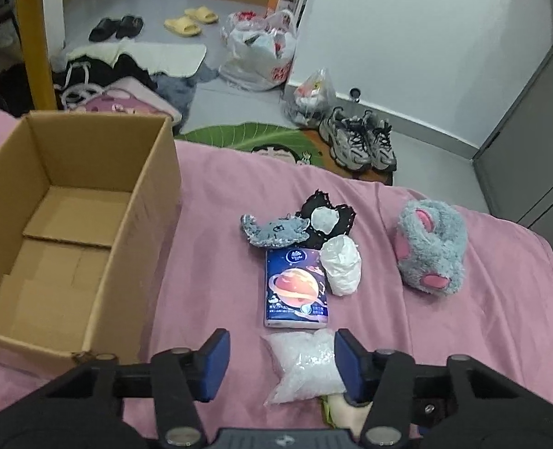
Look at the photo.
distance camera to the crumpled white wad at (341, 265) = 283 mm
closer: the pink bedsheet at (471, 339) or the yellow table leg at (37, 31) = the pink bedsheet
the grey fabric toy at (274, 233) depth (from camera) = 307 mm
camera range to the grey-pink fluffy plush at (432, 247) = 291 mm
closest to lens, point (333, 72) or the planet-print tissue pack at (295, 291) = the planet-print tissue pack at (295, 291)
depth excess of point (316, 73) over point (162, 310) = 789 mm
